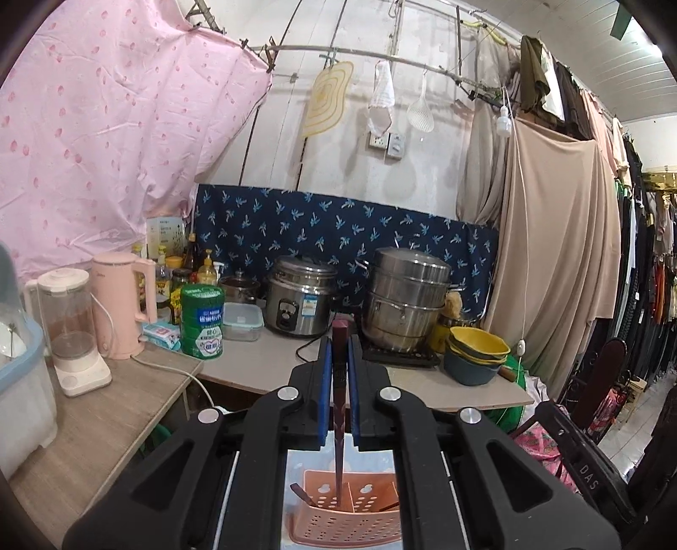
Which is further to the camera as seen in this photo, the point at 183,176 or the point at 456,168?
the point at 456,168

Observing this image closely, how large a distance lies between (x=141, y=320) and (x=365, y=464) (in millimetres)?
597

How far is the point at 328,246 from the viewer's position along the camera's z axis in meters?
1.115

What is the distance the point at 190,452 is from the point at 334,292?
886 mm

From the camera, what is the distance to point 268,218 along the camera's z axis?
109.1cm

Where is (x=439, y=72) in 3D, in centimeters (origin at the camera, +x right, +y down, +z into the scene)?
(48.6, -97.7, 90.4)

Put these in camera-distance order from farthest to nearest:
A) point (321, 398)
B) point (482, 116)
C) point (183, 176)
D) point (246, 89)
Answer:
point (482, 116)
point (246, 89)
point (183, 176)
point (321, 398)

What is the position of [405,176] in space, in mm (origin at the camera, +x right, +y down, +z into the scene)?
(327, -480, 1187)

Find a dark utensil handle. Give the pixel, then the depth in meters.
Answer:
(301, 493), 0.175 meters

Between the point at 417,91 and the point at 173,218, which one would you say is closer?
the point at 173,218

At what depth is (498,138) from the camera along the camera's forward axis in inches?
39.11

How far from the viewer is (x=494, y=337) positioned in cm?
82.5

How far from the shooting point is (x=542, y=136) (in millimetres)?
880

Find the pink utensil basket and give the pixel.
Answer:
(347, 525)

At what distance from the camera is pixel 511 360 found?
104.3 cm

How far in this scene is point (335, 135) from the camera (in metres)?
1.133

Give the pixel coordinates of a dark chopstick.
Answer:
[339,423]

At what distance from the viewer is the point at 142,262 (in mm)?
465

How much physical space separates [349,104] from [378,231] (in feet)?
2.218

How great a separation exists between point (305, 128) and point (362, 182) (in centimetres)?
37.5
